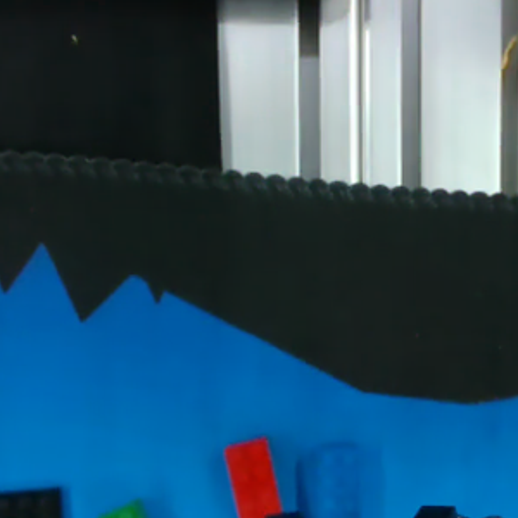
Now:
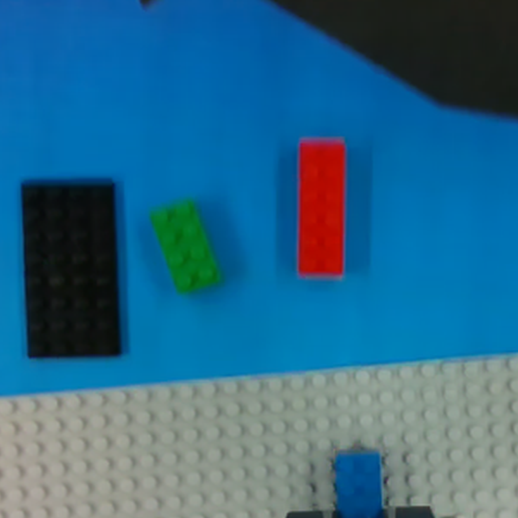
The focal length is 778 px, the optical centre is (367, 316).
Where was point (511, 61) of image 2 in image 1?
[424, 353]
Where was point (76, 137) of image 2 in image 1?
[24, 451]
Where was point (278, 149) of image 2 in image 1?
[215, 447]
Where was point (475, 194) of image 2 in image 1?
[399, 474]
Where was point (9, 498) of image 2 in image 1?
out of view
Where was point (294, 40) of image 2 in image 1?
[224, 348]
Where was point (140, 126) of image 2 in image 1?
[84, 436]
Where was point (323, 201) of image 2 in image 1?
[259, 497]
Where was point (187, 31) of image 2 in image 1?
[124, 347]
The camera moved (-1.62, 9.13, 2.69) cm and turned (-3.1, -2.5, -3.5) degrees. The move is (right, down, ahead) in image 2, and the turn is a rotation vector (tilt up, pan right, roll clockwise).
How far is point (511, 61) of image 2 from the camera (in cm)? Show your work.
Match in image 1: (424, 353)
Lens distortion: small
Without the rotation = (424, 353) rotated by (3.1, 2.5, 3.5) degrees = (457, 315)
Shift in y = 315 - 61 = 254 px
Pixels from centre = 315 - 316 = -1 px
Depth = (focal length * move down - pixels from centre * move ahead) / shift = (778 * 9.13 - (-1) * 2.69) / 254 = (7103.14 - (-2.69)) / 254 = 7105.83 / 254 = 28.0 cm
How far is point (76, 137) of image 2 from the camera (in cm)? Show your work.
Match in image 1: (24, 451)
Lens distortion: small
Without the rotation = (24, 451) rotated by (3.1, 2.5, 3.5) degrees = (60, 386)
Shift in y = 386 - 137 = 249 px
Pixels from centre = 386 - 316 = 70 px
Depth = (focal length * move down - pixels from centre * move ahead) / shift = (778 * 9.13 - 70 * 2.69) / 249 = (7103.14 - 188.3) / 249 = 6914.84 / 249 = 27.8 cm
